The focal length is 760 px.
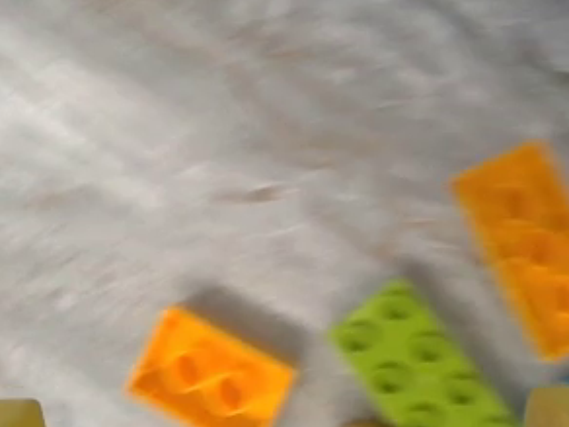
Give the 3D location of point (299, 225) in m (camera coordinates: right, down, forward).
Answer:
(0.005, 0.004, 0.275)

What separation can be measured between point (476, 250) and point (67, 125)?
0.520 feet

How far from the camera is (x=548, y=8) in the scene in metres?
0.268

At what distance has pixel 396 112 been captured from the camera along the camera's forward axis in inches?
10.74

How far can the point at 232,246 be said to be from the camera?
0.910 ft

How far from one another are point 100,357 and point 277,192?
8.8 cm

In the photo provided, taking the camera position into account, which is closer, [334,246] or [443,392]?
[443,392]

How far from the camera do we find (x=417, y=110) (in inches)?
10.70

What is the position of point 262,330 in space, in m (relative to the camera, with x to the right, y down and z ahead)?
(-0.008, 0.041, 0.274)

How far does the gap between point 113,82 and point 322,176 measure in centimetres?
8.8

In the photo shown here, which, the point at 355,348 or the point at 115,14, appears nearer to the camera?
the point at 355,348

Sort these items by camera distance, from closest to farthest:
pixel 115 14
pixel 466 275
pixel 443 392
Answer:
1. pixel 443 392
2. pixel 466 275
3. pixel 115 14

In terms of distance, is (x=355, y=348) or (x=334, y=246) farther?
(x=334, y=246)

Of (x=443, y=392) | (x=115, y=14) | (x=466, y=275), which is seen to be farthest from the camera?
(x=115, y=14)

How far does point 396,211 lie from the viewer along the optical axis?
0.270 m

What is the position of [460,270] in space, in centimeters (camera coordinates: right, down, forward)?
(6.1, 1.9, 26.6)

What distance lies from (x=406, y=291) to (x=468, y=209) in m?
0.033

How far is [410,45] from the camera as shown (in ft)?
0.898

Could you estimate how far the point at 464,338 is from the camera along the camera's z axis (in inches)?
10.41

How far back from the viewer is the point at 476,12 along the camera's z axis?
0.891ft

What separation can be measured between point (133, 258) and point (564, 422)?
216 millimetres

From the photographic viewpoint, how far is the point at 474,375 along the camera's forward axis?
0.802 feet

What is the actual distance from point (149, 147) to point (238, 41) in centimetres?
5.2
